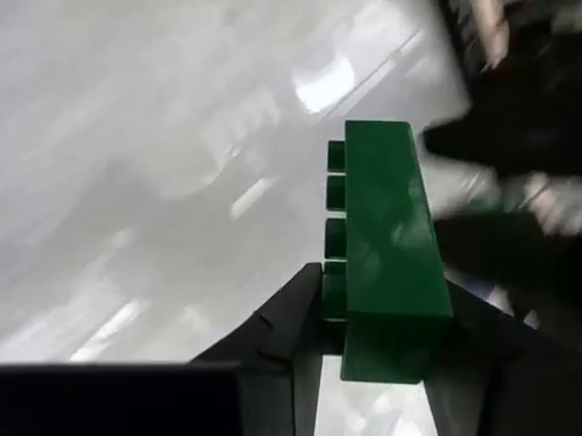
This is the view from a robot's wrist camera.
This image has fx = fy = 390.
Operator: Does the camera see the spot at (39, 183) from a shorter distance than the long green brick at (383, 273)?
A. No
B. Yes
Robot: A.
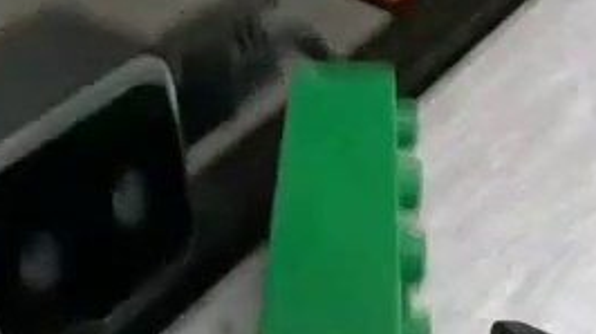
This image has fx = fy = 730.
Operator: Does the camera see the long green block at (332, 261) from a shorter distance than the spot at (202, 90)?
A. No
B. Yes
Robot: B.
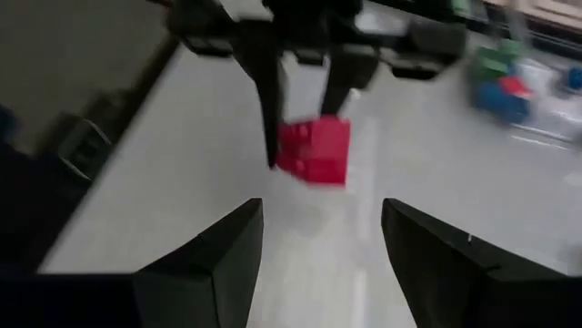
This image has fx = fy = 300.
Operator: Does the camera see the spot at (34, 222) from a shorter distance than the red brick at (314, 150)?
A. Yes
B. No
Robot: B.
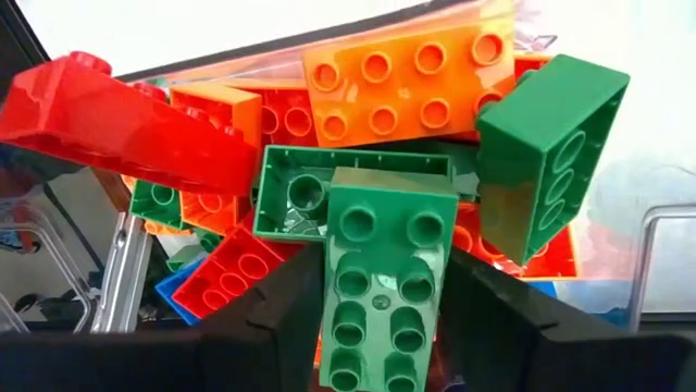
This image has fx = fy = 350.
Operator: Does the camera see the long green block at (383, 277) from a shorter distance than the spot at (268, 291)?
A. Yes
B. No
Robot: B.
